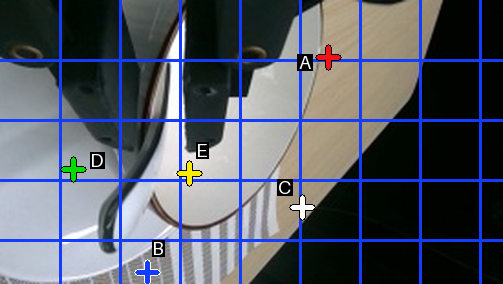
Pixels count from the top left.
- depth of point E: 177 millimeters.
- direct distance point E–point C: 348 millimeters.
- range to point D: 179 millimeters.
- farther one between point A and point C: Point C.
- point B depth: 272 millimeters.
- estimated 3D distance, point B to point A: 253 millimeters.
